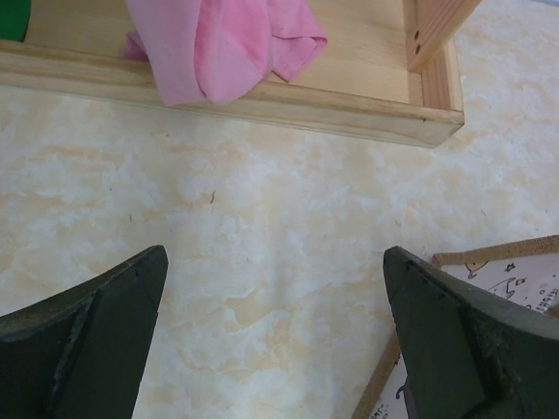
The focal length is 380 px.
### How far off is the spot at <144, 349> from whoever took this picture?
Around 12.8 centimeters.

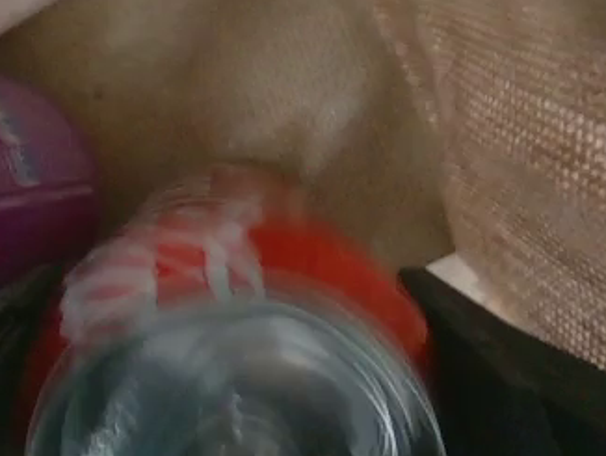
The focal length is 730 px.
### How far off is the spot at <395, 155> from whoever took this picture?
Around 20.6 centimeters.

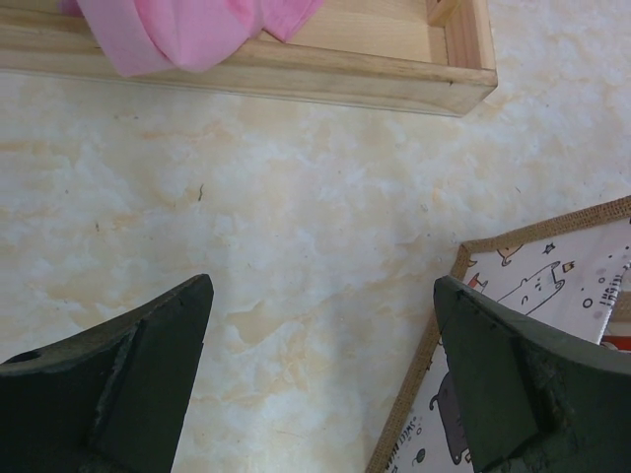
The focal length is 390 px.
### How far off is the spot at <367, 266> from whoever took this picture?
Around 32.0 centimeters.

